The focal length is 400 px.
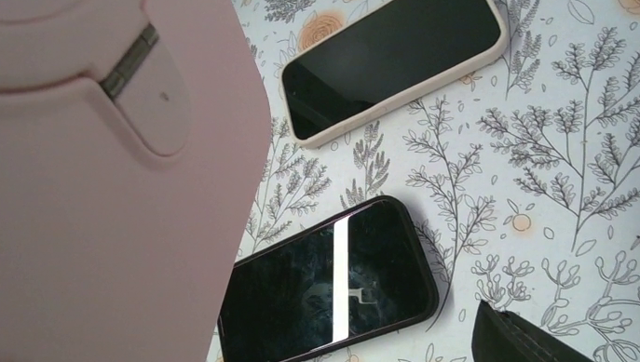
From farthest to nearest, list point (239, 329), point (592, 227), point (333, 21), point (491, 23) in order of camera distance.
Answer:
point (333, 21) → point (239, 329) → point (491, 23) → point (592, 227)

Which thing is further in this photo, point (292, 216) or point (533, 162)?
point (292, 216)

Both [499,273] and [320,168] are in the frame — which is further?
[320,168]

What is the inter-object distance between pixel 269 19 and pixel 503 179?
0.240 meters

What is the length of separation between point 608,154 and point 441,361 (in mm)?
137

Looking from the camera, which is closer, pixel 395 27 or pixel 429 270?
pixel 429 270

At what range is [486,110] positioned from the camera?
0.234 m

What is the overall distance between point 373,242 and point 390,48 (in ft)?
0.420

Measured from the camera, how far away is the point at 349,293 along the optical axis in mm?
233

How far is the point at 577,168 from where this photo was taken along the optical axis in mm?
201

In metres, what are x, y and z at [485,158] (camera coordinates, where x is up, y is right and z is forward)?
(0.013, 0.095, 0.226)

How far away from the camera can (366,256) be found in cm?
23.4

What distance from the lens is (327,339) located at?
233mm

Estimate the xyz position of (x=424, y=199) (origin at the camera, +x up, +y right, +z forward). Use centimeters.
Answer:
(-1.1, 6.3, 23.8)

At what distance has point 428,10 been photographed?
0.847ft

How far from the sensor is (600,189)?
19.4cm

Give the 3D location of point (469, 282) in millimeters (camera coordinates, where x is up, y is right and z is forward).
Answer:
(-55, 81, 212)

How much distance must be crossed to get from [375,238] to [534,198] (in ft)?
0.290

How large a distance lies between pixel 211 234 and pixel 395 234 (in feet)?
0.564

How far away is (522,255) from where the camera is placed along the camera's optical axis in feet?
0.666

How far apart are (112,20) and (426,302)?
199mm

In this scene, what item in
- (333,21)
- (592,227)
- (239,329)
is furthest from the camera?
(333,21)

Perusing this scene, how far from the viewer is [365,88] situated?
0.268m
